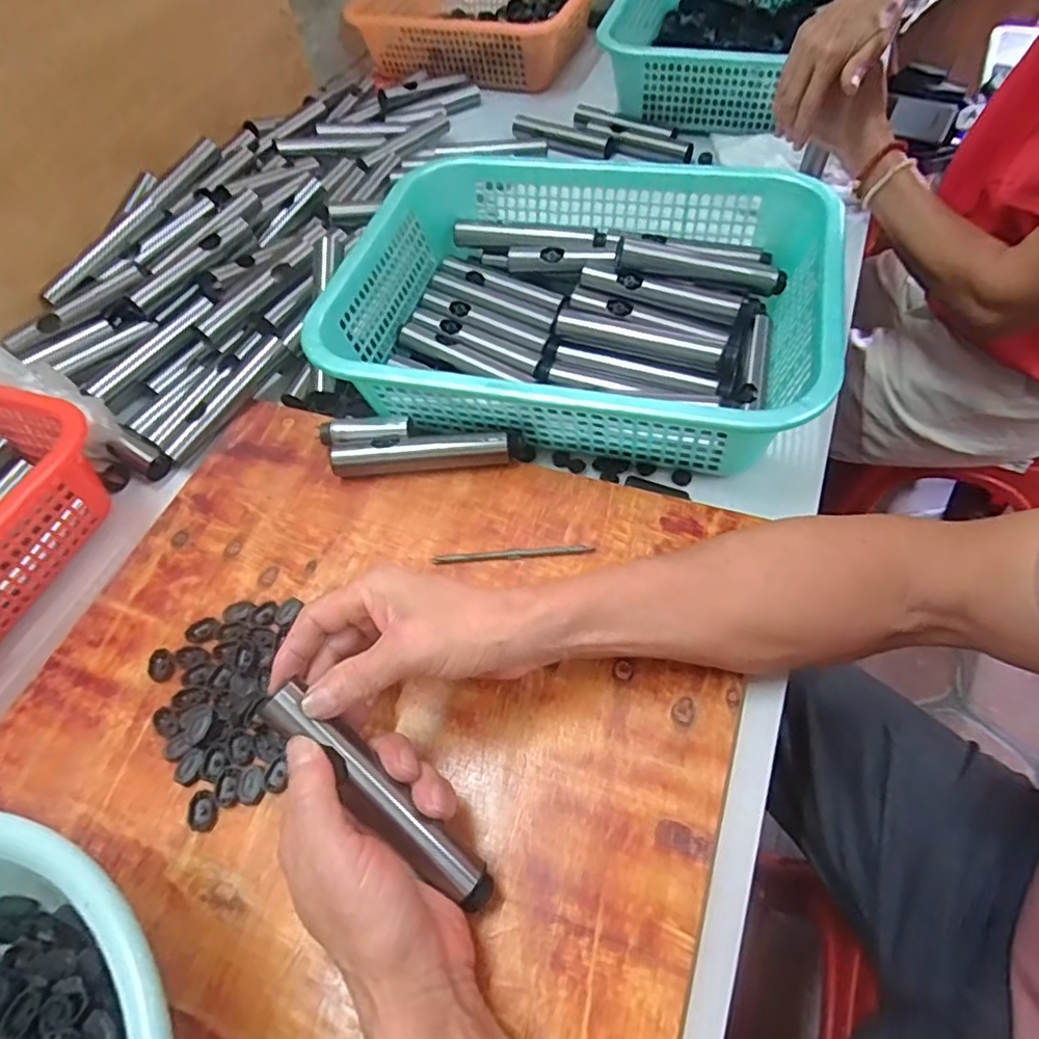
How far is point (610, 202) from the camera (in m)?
0.480
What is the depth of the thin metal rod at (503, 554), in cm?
45.0
